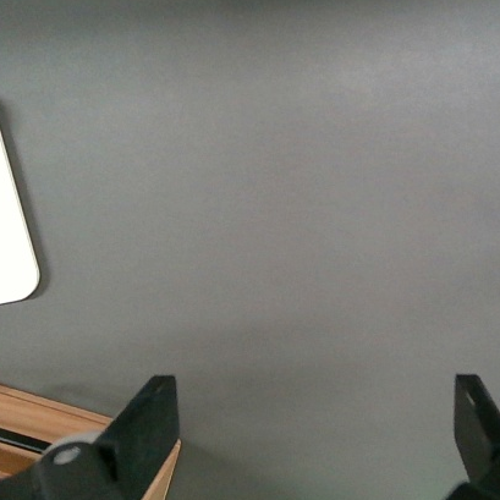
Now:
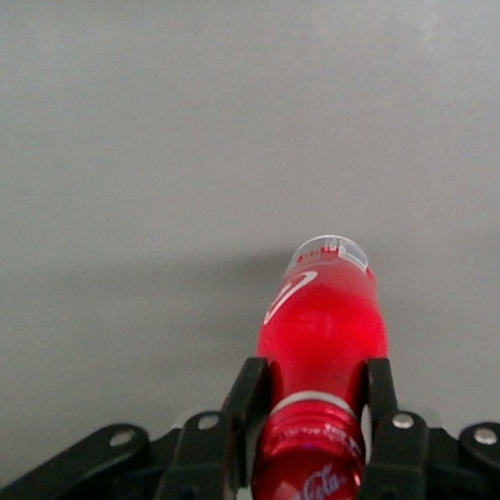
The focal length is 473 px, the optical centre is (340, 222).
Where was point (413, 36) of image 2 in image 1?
out of view
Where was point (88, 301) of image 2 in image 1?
[307, 292]
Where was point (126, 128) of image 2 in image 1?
[343, 153]
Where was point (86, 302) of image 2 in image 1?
[305, 293]
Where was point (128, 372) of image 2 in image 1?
[337, 351]
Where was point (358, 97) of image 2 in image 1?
out of view
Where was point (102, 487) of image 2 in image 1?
on the gripper
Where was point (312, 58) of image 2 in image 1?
[484, 93]
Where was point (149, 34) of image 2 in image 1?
[362, 82]
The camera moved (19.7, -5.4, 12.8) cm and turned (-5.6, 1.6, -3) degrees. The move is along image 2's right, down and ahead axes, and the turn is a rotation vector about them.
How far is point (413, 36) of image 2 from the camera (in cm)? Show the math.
In image 1: out of view, so can't triangulate
Estimated depth ~ 43.7 cm
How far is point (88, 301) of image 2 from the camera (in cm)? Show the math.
In image 1: (307, 292)
Lens distortion: small
Corrected for the turn = (307, 292) rotated by (5.6, -1.6, 3) degrees = (292, 243)
Shift in x = 292 - 88 = 204 px
Pixels from centre = 292 - 340 = -48 px
Depth = (focal length * move right - pixels from centre * move ahead) / shift = (473 * 19.7 - (-48) * 12.8) / 204 = (9318.1 - (-614.4)) / 204 = 9932.5 / 204 = 48.7 cm
